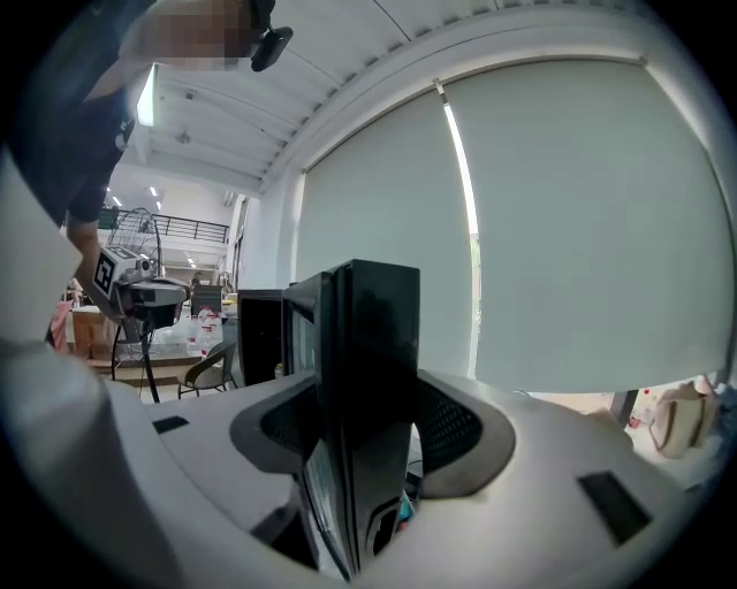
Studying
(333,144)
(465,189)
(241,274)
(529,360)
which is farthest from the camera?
(241,274)

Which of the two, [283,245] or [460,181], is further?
[283,245]

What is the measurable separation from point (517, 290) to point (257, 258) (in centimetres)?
303.7

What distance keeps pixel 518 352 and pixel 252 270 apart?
3.341 m

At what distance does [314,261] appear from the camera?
168.7cm

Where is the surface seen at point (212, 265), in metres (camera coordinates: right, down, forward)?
(-6.594, -0.868, 5.678)

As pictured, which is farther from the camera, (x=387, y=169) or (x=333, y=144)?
(x=333, y=144)

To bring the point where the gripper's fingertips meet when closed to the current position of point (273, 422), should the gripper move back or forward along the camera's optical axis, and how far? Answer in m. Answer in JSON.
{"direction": "back", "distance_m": 0.047}

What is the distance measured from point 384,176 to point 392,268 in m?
1.350

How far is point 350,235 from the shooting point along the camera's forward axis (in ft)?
4.480

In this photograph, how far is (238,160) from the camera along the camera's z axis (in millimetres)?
1974

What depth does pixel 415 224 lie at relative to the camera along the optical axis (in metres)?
1.006

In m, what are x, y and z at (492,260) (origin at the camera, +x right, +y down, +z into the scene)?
(0.568, -0.122, 0.732)

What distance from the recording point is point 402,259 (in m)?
1.056

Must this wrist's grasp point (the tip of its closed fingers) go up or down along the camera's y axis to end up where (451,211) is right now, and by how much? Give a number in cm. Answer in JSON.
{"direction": "up", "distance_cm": 46.3}

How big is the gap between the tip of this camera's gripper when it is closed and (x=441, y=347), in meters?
0.900

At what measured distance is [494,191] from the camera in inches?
28.01

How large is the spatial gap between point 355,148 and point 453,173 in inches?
41.74

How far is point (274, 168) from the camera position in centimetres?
210.4

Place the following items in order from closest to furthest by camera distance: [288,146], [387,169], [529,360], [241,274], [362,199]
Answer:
[529,360], [387,169], [362,199], [288,146], [241,274]

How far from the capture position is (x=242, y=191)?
7.908ft

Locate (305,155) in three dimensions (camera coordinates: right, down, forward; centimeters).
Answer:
(-83.1, -162.3, 179.7)

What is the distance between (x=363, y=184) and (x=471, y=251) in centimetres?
100.3

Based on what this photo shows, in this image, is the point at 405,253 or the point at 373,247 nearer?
the point at 405,253

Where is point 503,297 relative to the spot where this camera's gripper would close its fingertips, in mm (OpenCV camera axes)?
(610, -1, 587)

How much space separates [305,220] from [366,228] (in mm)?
1008

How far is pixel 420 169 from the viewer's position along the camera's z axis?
979 millimetres
